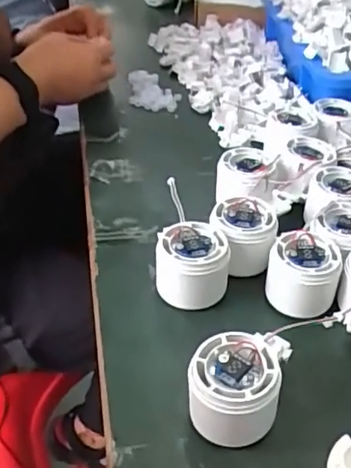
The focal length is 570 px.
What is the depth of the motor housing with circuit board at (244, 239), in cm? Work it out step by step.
Edges: (245, 196), (244, 277)
Actual span ≈ 7.2 cm
Span in the image = √((245 − 244)² + (277 − 196)²) = 81 px
Distance = focal length × actual span / span in the image = 570 × 7.2 / 81 = 50.7 cm
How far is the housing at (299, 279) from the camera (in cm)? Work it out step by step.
Edges: (302, 230), (302, 318)
Actual span ≈ 7.4 cm
Span in the image = 318 − 230 = 88 px
Distance = focal length × actual span / span in the image = 570 × 7.4 / 88 = 47.9 cm
